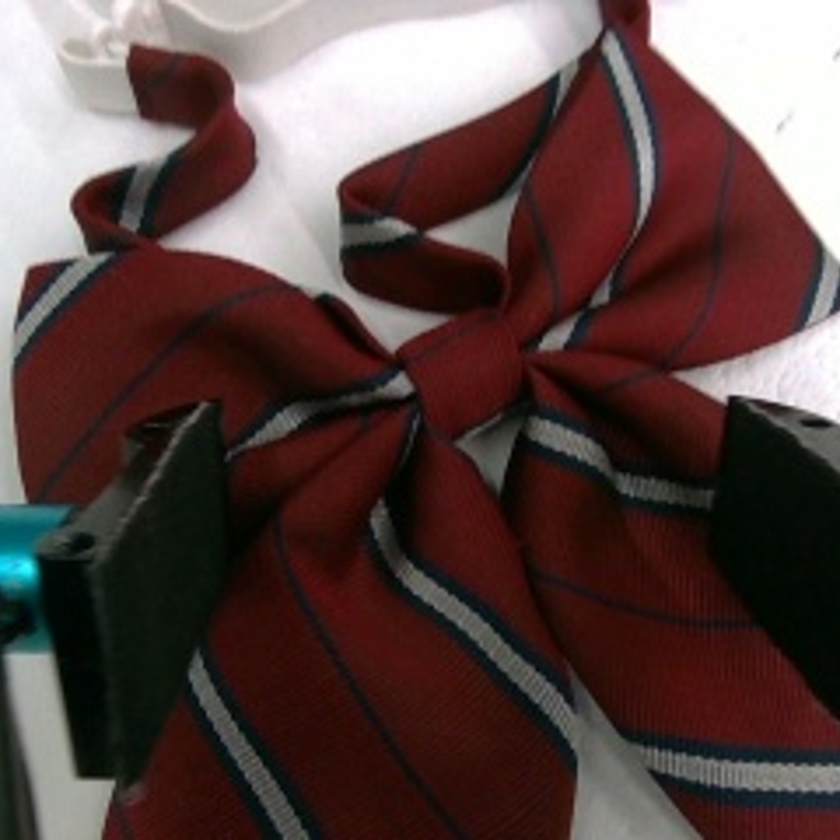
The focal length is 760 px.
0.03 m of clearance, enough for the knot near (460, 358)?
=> yes
